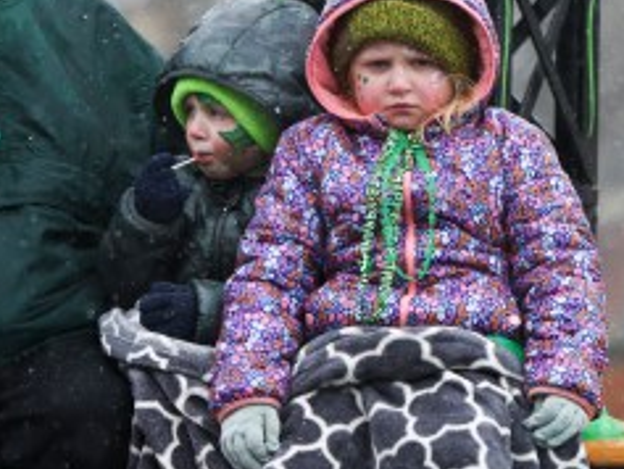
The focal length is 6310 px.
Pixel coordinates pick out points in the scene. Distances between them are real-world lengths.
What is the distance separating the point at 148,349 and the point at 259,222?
0.35m

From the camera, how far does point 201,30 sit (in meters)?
12.7

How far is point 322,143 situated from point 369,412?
673 millimetres

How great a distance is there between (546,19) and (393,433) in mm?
2732

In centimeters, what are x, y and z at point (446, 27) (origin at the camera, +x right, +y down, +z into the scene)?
(26, -40, 1211)

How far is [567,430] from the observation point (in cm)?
1168

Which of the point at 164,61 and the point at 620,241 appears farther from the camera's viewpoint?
the point at 620,241

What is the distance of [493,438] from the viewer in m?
11.5

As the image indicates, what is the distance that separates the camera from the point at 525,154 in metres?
12.1

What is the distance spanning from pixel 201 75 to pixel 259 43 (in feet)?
0.71

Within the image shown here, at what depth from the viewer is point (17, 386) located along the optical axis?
12.5 m

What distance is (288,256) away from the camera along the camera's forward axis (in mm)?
12025

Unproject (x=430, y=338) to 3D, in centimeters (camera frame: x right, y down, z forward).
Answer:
(22, 19, 1168)

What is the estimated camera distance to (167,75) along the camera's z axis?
41.6ft

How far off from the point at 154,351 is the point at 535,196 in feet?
2.64

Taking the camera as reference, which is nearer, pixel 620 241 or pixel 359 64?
pixel 359 64

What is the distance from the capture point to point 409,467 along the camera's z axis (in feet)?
37.8

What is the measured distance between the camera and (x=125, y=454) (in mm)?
12414

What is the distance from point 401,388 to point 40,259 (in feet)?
3.93

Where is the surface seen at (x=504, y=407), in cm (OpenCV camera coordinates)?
(36, 32, 1170)
